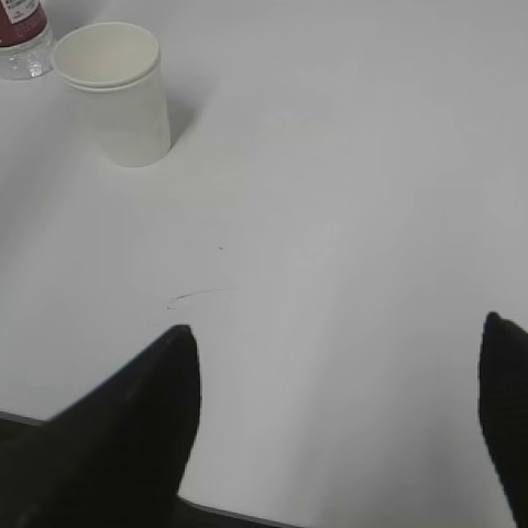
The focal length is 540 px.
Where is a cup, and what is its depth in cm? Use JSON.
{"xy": [117, 92], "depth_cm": 37.4}
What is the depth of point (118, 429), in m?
0.078
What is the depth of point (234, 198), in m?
0.430
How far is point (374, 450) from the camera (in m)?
0.321
